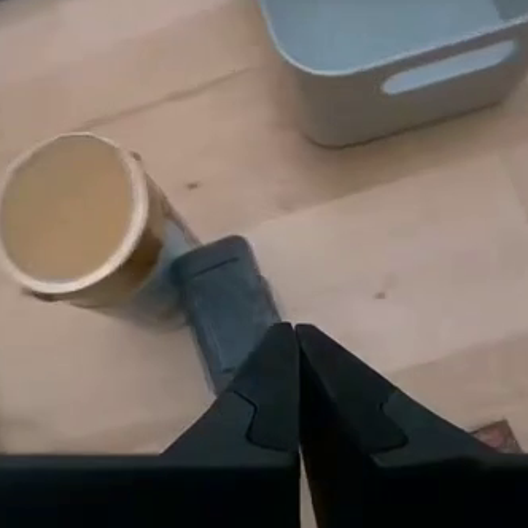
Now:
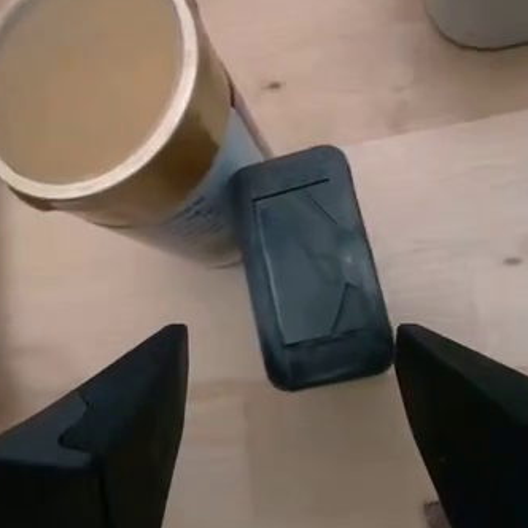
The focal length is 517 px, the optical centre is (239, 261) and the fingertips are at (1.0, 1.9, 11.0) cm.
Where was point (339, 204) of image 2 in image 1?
[246, 274]
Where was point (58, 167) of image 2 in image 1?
[59, 272]
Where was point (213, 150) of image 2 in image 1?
[159, 248]
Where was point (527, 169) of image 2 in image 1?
[378, 229]
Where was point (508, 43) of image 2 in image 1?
[354, 142]
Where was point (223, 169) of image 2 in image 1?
[166, 260]
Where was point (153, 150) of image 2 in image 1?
[123, 256]
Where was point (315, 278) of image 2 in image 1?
[238, 324]
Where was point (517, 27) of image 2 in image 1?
[355, 135]
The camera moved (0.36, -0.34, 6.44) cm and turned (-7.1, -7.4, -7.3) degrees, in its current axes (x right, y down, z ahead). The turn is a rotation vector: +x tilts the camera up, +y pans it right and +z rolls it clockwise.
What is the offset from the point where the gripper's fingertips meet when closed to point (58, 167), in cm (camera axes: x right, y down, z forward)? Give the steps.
Same point in image 1: (59, 272)
Lens distortion: small
Without the rotation = (59, 272) rotated by (7.1, 7.4, 7.3) degrees = (134, 190)
Shift in x = 134 − 58 = 76 px
Pixels from centre = 134 − 239 = -105 px
Depth = (focal length × move right − pixels from centre × move ahead) / shift = (517 × 0.36 − (-105) × 6.44) / 76 = (186.12 − (-676.2)) / 76 = 862.32 / 76 = 11.3 cm
Right of the camera = (x − centre x) × depth / focal length = (58 − 239) × 11.3 / 517 = -4.0 cm
Down from the camera = (y − centre y) × depth / focal length = (167 − 261) × 11.3 / 517 = -2.1 cm
Offset = (right, down, depth) − fingertips = (-4.0, -2.1, 11.3) − (1.0, 1.9, 11.0) = (-5.0, -4.0, 0.3) cm
Would closing now pinch that exact spot? no
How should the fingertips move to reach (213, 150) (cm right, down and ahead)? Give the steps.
Same point in image 1: (159, 248)
Lens distortion: small
Without the rotation = (159, 248) rotated by (7.1, 7.4, 7.3) degrees = (232, 178)
Shift in y = 178 − 150 = 28 px
Pixels from centre = 178 − 261 = -83 px
Depth = (focal length × move down − pixels from centre × move ahead) / shift = (517 × (-0.34) − (-83) × 6.44) / 28 = (-175.78 − (-534.52)) / 28 = 358.74 / 28 = 12.8 cm
Right of the camera = (x − centre x) × depth / focal length = (213 − 239) × 12.8 / 517 = -0.6 cm
Down from the camera = (y − centre y) × depth / focal length = (150 − 261) × 12.8 / 517 = -2.7 cm
Offset = (right, down, depth) − fingertips = (-0.6, -2.7, 12.8) − (1.0, 1.9, 11.0) = (-1.6, -4.6, 1.8) cm
Would closing now pinch that exact spot? no
